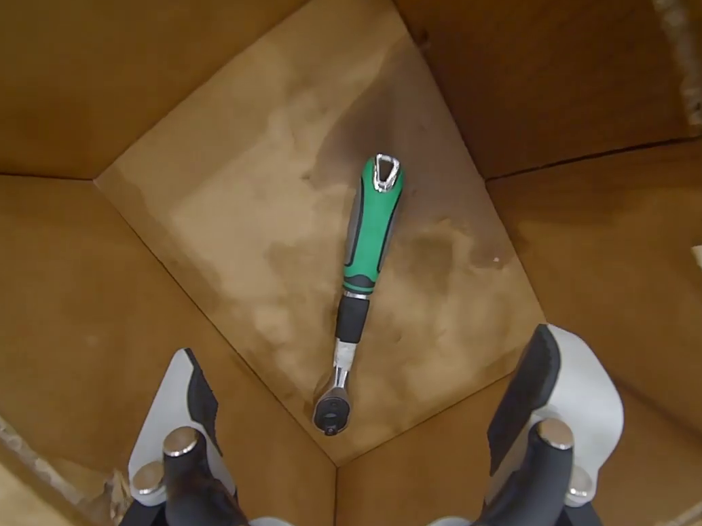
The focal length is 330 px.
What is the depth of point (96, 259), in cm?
17.5
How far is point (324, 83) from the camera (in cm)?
19.6
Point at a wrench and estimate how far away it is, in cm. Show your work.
Pixel: (358, 276)
Endpoints: (323, 431), (387, 155)
Apparent size = √((387 − 323)² + (431 − 155)²) = 283 px
Actual size ≈ 20.1 cm
Depth = focal length × actual size ÷ apparent size = 330 × 20.1 ÷ 283 = 23.4 cm
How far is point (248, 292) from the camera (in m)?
0.236
